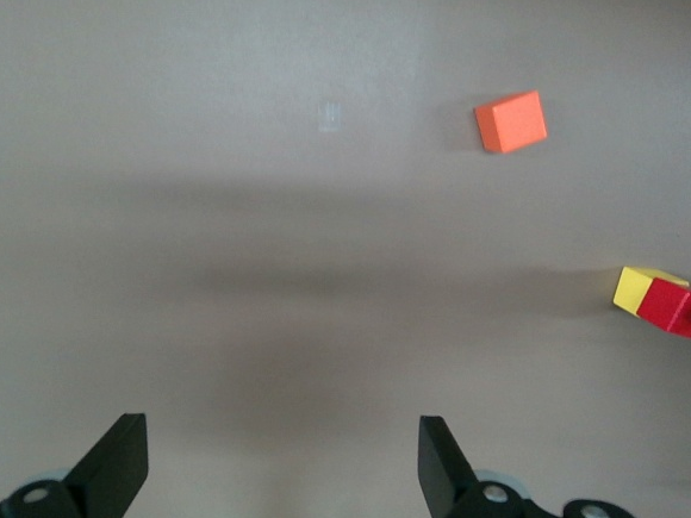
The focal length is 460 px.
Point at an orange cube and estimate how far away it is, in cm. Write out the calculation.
Position in the image: (512, 122)
Opposite edges: (505, 96), (518, 148)
Size in the image = sqrt((518 - 505)**2 + (148 - 96)**2) = 54 px
Actual size ~ 5.5 cm
Depth = focal length * actual size / size in the image = 460 * 5.5 / 54 = 46.9 cm
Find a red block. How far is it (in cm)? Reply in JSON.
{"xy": [665, 306], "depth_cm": 50.6}
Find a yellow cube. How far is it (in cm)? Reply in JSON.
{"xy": [634, 285], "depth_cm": 54.9}
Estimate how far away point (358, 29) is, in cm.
47.4
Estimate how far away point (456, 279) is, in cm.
56.7
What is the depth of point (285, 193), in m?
0.523
